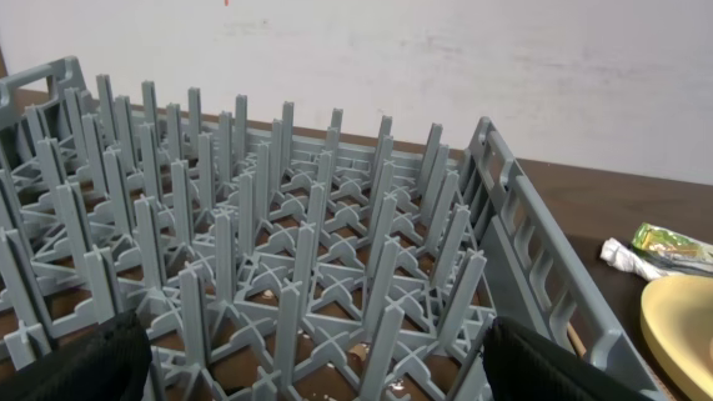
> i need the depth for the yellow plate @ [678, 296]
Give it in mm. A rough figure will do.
351 mm, roughly.
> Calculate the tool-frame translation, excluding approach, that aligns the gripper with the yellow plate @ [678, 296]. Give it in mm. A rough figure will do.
Go 316 mm right and 164 mm down.
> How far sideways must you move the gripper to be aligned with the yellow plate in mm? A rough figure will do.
Estimate: 316 mm right.
